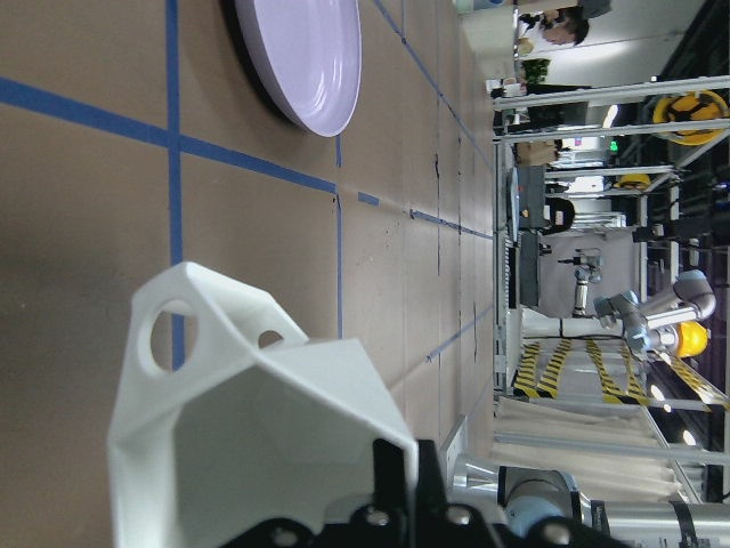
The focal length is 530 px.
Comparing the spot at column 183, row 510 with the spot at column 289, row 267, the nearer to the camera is the spot at column 183, row 510.
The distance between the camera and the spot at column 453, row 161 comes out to 1.116 meters.
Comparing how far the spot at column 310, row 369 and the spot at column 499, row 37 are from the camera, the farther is the spot at column 499, row 37.
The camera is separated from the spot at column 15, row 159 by 0.204 meters.
